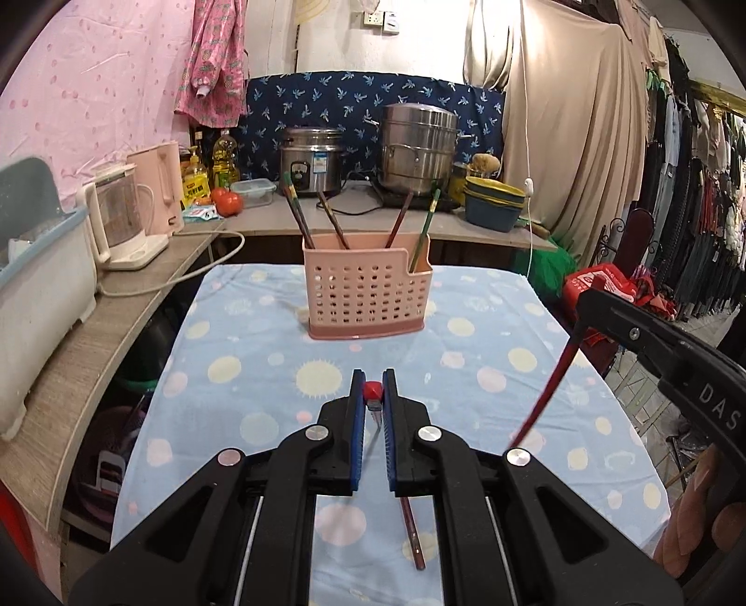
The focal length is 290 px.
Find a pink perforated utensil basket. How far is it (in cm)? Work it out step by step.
Location: (369, 289)
Endpoints: (307, 287), (430, 281)
Apparent size = √((430 - 307)² + (287 - 281)²) = 123 px
Physical size ≈ 18.0 cm
Depth = focal length · physical size / apparent size = 290 · 18.0 / 123 = 42.4 cm
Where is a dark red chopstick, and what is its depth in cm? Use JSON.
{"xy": [413, 536], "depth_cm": 20.2}
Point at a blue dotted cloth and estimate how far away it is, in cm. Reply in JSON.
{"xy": [233, 373], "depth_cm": 35.7}
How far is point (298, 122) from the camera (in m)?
1.04
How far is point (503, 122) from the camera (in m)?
0.99
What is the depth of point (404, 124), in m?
0.79
